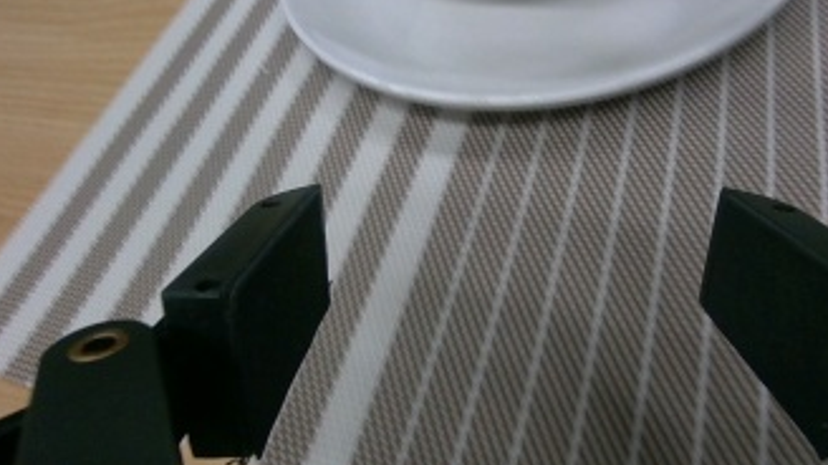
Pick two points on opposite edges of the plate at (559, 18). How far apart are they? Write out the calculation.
True size ≈ 16.9 cm
Edges: (281, 2), (786, 2)
Apparent size = 786 − 281 = 505 px
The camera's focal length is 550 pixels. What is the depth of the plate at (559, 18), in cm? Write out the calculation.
Distance = focal length × true size ÷ apparent size = 550 × 16.9 ÷ 505 = 18.4 cm
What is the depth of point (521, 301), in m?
0.145
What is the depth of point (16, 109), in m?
0.232
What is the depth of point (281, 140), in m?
0.192
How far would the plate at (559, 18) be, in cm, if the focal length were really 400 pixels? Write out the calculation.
Distance = focal length × true size ÷ apparent size = 400 × 16.9 ÷ 505 = 13.4 cm
